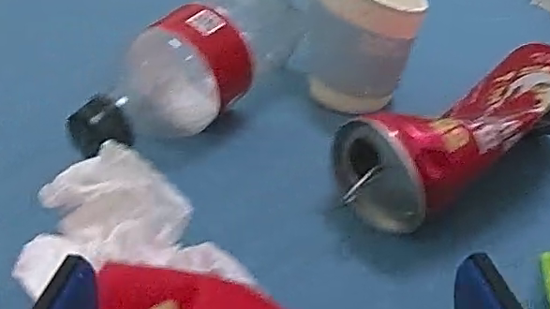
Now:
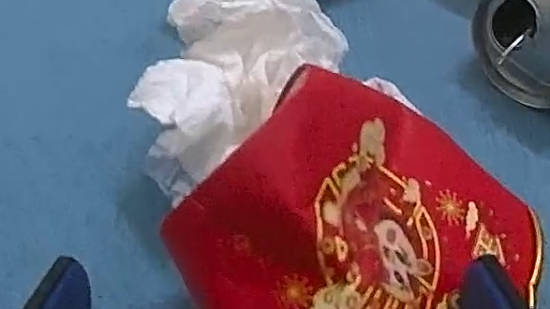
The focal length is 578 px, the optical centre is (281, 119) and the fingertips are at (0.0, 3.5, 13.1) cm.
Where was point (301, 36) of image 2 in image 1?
[147, 208]
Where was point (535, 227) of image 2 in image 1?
out of view
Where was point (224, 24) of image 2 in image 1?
[84, 204]
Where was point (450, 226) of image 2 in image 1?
out of view
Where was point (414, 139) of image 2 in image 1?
[211, 308]
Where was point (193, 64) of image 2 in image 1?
[58, 240]
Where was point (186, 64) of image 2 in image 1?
[54, 240]
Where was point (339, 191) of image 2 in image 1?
out of view
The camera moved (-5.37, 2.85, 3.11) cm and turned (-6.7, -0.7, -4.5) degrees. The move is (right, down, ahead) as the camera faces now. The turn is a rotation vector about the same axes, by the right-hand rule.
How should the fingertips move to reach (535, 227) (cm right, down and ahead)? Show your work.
Match in image 1: out of view, so can't triangulate
Depth by eye ≈ 13.9 cm
Right of the camera ≈ 6.7 cm
Down from the camera ≈ 2.8 cm
From the fingertips = (right, down, depth) − fingertips = (6.7, 2.8, 13.9) − (0.0, 3.5, 13.1) = (6.7, -0.7, 0.8) cm
Would closing now pinch that exact spot? no
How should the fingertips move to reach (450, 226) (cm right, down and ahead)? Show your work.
Match in image 1: out of view, so can't triangulate
Depth by eye ≈ 12.2 cm
Right of the camera ≈ 3.7 cm
Down from the camera ≈ 2.4 cm
From the fingertips = (right, down, depth) − fingertips = (3.7, 2.4, 12.2) − (0.0, 3.5, 13.1) = (3.7, -1.1, -0.9) cm
Would closing now pinch that exact spot? maybe
